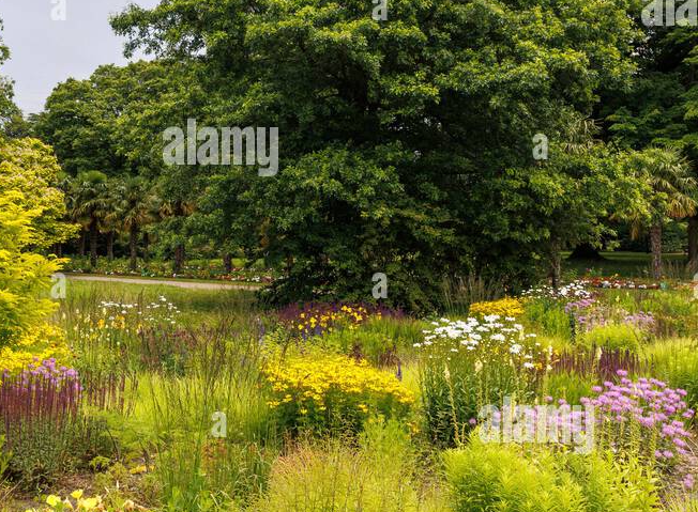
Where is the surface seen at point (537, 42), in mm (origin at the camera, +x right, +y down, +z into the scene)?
(3550, -4163, 13763)

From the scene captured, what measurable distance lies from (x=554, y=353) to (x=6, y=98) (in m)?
24.9

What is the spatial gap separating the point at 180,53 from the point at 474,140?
7.09 meters

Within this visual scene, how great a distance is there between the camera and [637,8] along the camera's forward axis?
17705 mm

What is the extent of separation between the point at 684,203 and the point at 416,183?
13.7 meters

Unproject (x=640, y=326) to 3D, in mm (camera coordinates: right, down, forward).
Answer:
(4466, 1057, 11967)

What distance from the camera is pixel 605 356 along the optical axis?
8.92m

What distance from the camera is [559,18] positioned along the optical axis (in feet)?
48.3

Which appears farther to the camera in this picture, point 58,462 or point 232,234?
point 232,234

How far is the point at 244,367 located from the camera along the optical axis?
7.92 m

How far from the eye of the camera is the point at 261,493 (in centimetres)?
459

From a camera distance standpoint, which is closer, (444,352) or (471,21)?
(444,352)

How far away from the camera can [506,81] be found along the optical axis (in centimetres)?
1292

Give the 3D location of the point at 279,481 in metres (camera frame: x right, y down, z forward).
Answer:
(-0.46, 1.40, 4.39)

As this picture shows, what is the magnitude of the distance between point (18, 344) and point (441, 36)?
9.69m

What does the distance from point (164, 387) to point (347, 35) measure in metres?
7.28

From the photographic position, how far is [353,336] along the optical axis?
970cm

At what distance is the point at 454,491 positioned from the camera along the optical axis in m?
4.61

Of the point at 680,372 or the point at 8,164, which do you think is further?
the point at 8,164

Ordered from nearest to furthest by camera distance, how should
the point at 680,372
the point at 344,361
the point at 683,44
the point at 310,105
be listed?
1. the point at 344,361
2. the point at 680,372
3. the point at 310,105
4. the point at 683,44

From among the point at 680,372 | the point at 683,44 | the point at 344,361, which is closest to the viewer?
the point at 344,361

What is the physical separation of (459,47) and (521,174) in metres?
2.87

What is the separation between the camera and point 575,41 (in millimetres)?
14789
